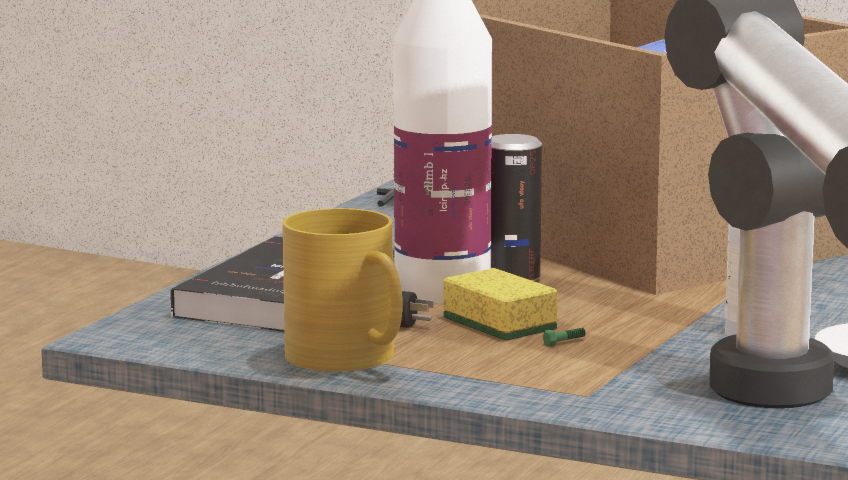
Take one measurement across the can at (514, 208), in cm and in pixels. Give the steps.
Physical span ≈ 4.5 cm
Opposite edges: (491, 208), (540, 208)
Span in pixels = 540 - 491 = 49 px
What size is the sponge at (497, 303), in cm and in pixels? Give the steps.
Physical span ≈ 10.6 cm
Opposite edges: (443, 285), (556, 323)
Span in pixels = √((556 - 443)² + (323 - 285)²) = 119 px
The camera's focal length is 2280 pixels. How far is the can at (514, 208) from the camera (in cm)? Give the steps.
Depth = focal length × physical span / span in pixels = 2280 × 4.5 / 49 = 209.4 cm
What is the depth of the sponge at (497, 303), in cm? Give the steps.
Depth = focal length × physical span / span in pixels = 2280 × 10.6 / 119 = 203.1 cm
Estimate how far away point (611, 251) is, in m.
2.120
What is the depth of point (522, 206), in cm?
208.3
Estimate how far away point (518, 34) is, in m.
2.188
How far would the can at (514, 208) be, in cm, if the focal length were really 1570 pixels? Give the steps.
Depth = focal length × physical span / span in pixels = 1570 × 4.5 / 49 = 144.2 cm
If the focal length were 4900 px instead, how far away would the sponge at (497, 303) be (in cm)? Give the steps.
Depth = focal length × physical span / span in pixels = 4900 × 10.6 / 119 = 436.5 cm
